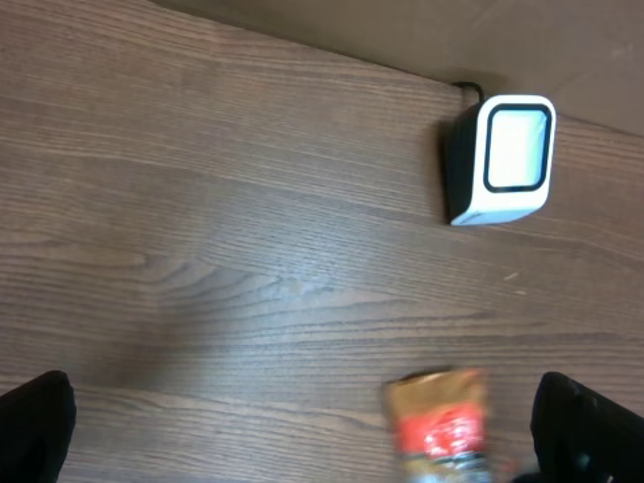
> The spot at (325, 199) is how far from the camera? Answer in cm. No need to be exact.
46 cm.
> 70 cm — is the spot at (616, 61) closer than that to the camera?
Yes.
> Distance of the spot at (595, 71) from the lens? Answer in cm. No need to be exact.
47 cm.
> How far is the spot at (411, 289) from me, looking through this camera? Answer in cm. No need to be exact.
47 cm.
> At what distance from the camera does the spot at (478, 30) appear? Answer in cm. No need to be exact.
43 cm.
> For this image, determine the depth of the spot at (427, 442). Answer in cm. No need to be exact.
45 cm.
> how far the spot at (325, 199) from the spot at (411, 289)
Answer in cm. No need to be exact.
13 cm.
